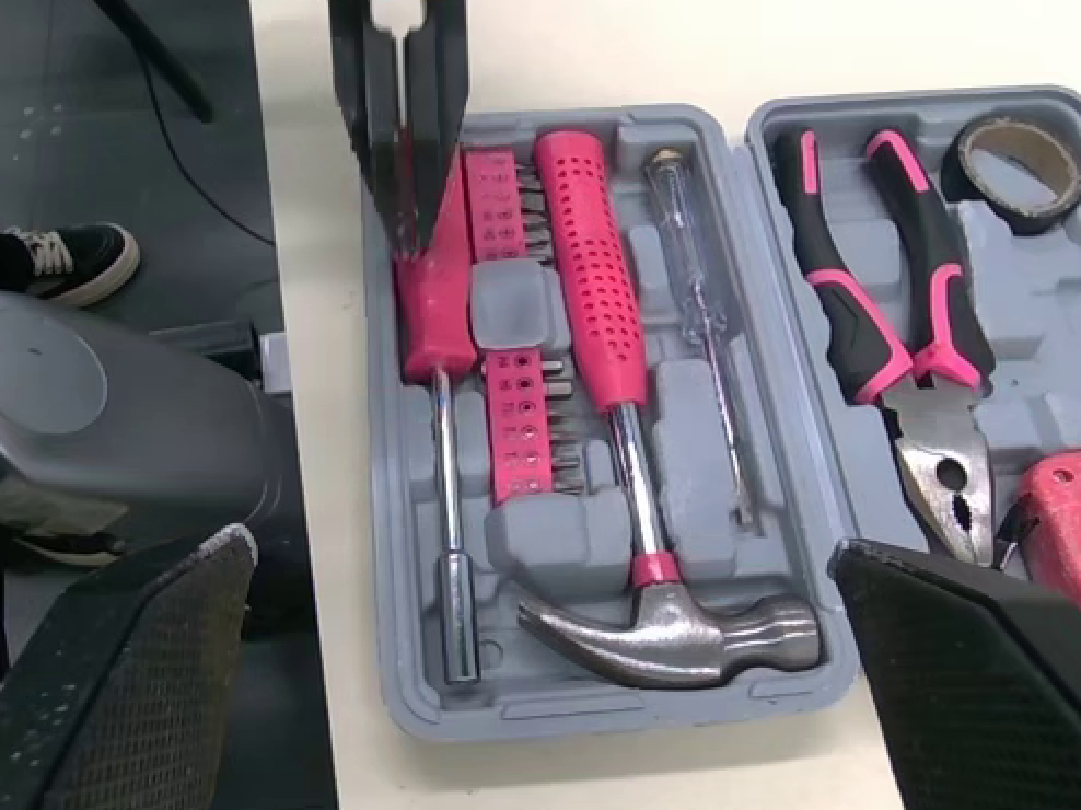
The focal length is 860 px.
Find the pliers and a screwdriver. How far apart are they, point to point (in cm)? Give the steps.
Pliers: pixel (926, 384), depth ≈ 24.9 cm
Screwdriver: pixel (703, 322), depth ≈ 25.9 cm
Offset in the image plane ≈ 6.6 cm
Depth offset = 25.9 - 24.9 = 1.0 cm
Distance = sqrt(offset in the image plane^2 + depth offset^2) = sqrt(6.6^2 + 1.0^2) = 6.7 cm
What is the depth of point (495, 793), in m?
0.217
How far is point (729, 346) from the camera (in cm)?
25.3
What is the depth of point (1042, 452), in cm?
24.2
